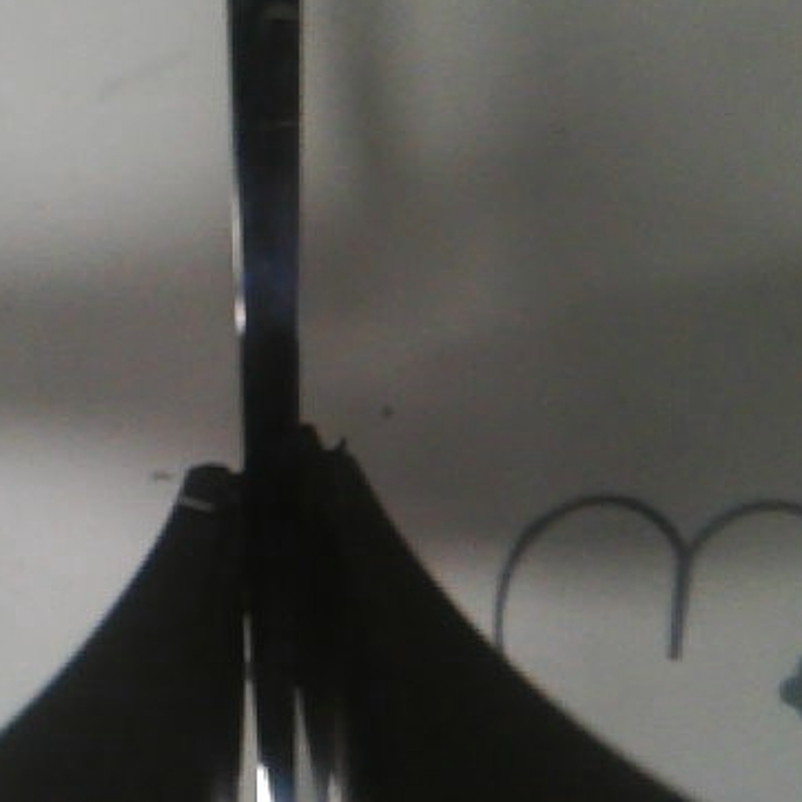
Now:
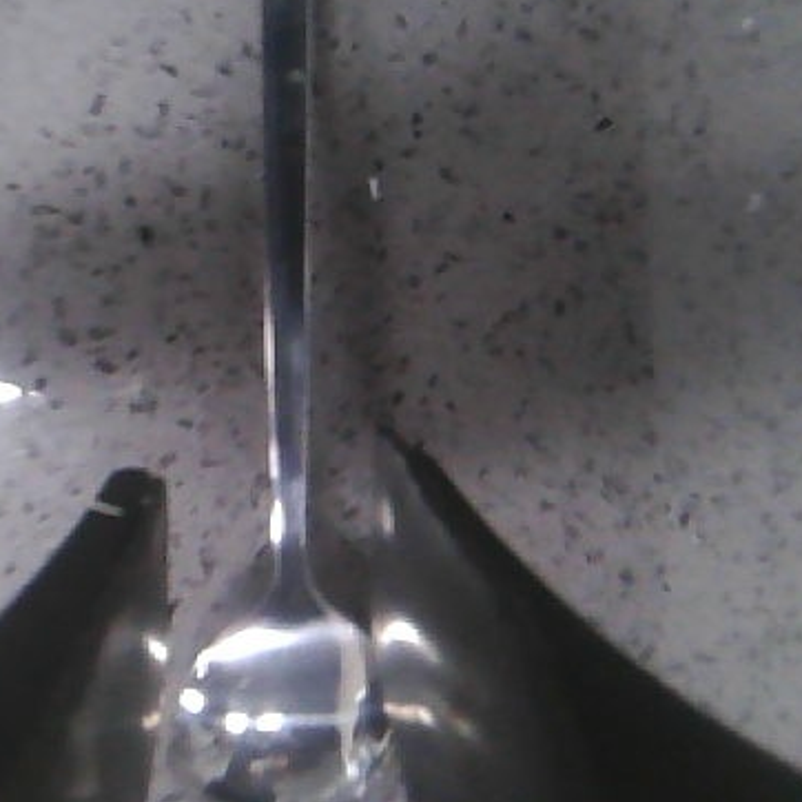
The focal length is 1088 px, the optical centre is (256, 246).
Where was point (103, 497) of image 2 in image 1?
on the gripper
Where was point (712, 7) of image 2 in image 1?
out of view
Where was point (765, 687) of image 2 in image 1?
out of view
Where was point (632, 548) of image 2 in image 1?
out of view
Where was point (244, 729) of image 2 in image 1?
out of view
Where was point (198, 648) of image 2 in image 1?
out of view
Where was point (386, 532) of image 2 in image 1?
on the gripper
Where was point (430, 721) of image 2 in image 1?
on the gripper
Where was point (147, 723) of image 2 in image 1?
on the gripper
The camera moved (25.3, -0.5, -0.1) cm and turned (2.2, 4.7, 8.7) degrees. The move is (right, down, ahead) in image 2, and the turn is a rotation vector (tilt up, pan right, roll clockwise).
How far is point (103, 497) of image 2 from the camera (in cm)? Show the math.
In image 1: it moves with the camera, so can't triangulate
Depth by eye ≈ 10.5 cm
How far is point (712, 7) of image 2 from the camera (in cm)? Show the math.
In image 1: out of view, so can't triangulate
Depth by eye ≈ 16.4 cm
